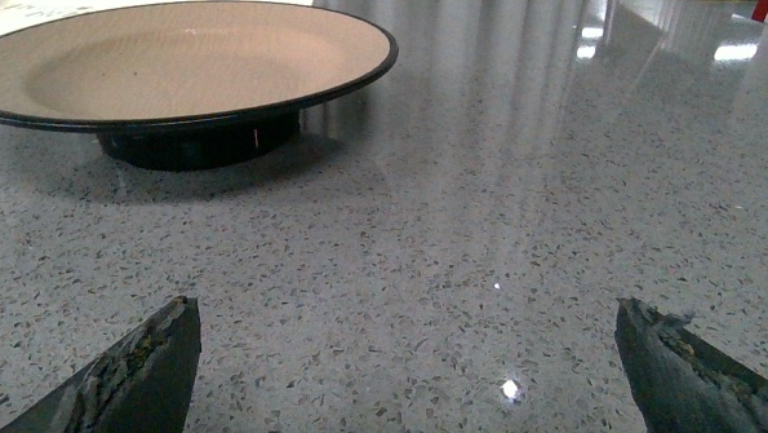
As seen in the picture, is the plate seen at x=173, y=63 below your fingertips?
Nope.
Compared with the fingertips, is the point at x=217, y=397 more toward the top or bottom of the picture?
Bottom.
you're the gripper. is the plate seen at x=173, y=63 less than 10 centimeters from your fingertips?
Nope.
